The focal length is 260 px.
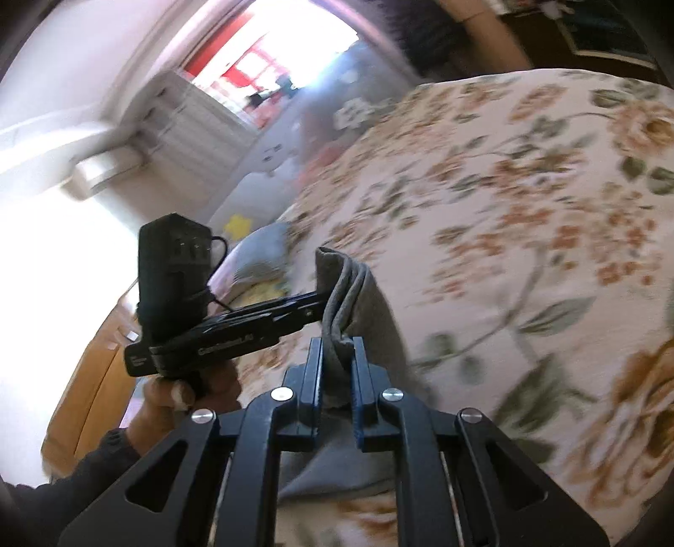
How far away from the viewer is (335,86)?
1264 millimetres

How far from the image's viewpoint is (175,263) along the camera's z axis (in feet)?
0.50

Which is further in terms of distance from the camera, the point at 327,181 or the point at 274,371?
the point at 327,181

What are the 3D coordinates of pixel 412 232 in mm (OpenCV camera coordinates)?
(142, -84, 459)

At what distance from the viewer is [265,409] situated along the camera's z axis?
2.75 inches

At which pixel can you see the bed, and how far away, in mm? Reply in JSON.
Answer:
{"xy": [527, 219], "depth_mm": 258}

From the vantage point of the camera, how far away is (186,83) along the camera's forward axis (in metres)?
1.53

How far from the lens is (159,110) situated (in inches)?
64.92

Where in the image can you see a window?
(270, 55)

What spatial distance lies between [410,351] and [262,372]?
41.1cm

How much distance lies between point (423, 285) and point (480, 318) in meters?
0.12

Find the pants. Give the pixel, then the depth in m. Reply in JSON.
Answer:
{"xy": [358, 295], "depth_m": 0.143}

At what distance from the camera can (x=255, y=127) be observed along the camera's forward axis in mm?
1893

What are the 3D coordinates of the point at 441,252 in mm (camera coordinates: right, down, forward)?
(160, -38, 366)

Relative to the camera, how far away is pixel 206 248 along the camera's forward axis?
0.684 ft

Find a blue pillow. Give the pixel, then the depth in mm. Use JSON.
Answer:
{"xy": [261, 253], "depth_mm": 748}

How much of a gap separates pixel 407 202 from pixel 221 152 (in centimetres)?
216.7

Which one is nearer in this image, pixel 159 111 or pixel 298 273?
pixel 298 273

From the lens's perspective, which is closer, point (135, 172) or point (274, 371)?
point (274, 371)

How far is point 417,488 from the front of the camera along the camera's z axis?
41mm

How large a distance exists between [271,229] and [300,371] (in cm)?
82.9
